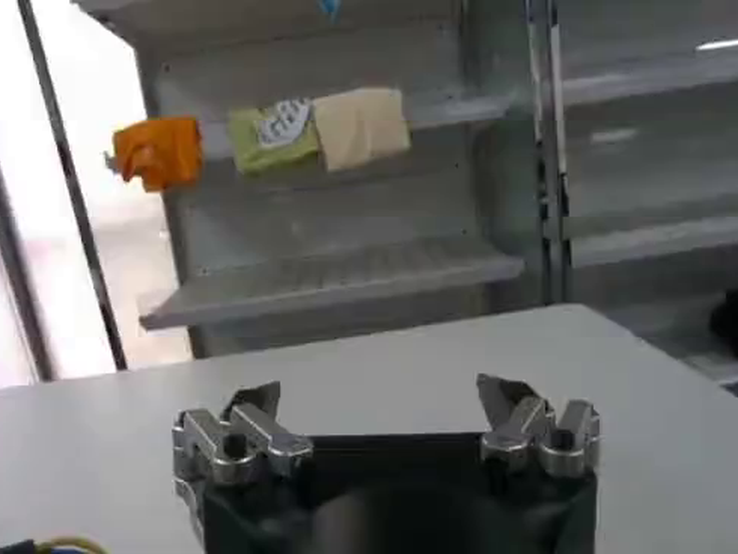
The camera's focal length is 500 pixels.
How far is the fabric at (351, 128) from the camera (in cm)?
108.1
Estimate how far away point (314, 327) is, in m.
1.54
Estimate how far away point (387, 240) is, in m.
1.52
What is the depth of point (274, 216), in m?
1.49
